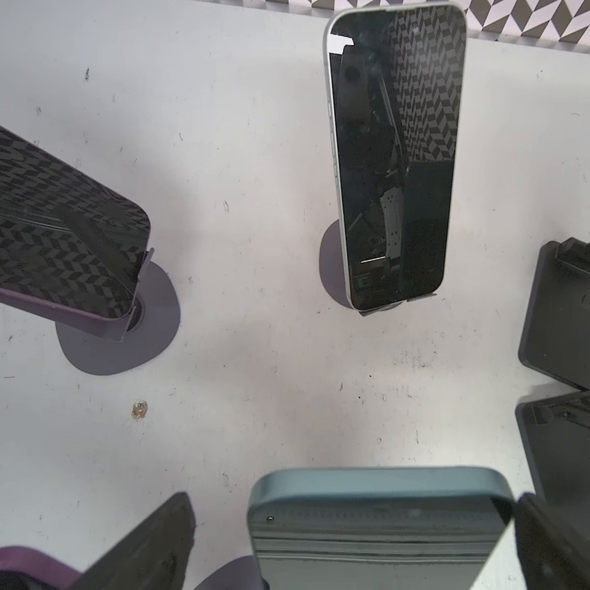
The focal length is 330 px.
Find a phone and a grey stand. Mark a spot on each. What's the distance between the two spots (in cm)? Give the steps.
Phone: at (394, 50), depth: about 16.4 cm
Grey stand: at (102, 357), depth: about 24.2 cm
Offset across the image: about 25.3 cm
Depth offset = 24.2 - 16.4 = 7.8 cm
Total distance = sqrt(offset across the image^2 + depth offset^2) = sqrt(25.3^2 + 7.8^2) = 26.5 cm
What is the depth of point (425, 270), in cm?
23.3
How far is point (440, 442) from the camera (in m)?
0.26
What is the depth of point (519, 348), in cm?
28.5
